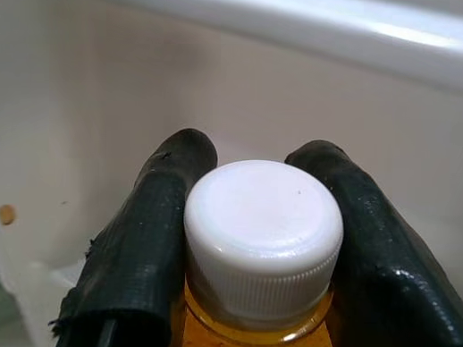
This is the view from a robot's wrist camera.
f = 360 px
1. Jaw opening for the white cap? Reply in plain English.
About 2.5 cm across.
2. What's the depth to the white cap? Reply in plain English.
Maybe 6.0 cm.
